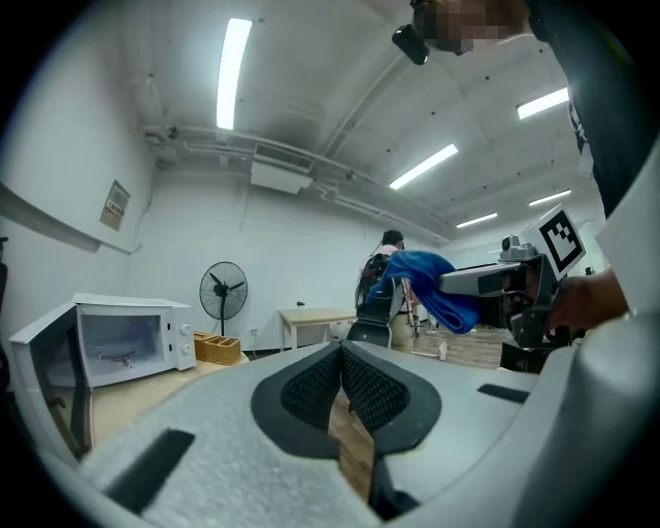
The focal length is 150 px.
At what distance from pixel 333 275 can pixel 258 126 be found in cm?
294.7

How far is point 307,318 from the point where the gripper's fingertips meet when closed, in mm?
1864

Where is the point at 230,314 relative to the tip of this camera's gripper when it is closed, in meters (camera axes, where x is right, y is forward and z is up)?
(-1.488, 1.783, -0.649)

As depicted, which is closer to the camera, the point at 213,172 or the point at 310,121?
the point at 310,121

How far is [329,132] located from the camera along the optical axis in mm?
2010

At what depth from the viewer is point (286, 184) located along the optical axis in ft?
8.12

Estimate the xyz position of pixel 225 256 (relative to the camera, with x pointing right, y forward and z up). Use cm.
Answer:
(-174.5, 216.0, 12.4)

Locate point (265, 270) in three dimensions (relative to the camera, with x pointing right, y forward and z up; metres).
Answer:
(-1.171, 2.461, -0.110)

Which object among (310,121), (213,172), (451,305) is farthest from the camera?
(213,172)

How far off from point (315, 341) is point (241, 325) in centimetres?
131.5

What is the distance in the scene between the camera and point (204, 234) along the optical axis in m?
2.02

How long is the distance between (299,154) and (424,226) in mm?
4397

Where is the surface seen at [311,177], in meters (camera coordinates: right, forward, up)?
(-0.400, 2.387, 1.440)

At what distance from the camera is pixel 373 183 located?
10.969 feet

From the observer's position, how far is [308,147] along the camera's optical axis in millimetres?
2333

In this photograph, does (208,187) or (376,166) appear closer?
(208,187)

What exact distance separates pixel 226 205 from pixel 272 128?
1474mm

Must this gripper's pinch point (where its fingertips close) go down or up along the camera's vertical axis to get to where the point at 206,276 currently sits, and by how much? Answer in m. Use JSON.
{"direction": "down", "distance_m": 0.101}

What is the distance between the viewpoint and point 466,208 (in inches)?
167.04

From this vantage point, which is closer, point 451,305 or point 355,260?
point 451,305

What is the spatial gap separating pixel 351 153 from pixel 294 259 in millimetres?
2324

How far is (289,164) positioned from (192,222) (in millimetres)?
1802

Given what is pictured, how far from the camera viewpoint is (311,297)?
2806 millimetres

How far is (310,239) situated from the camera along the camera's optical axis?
2.97 meters

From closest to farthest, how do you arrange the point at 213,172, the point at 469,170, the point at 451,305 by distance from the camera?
the point at 451,305, the point at 213,172, the point at 469,170

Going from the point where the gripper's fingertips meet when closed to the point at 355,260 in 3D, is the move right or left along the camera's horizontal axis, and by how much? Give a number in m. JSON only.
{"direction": "right", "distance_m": 0.422}

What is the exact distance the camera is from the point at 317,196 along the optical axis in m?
3.18
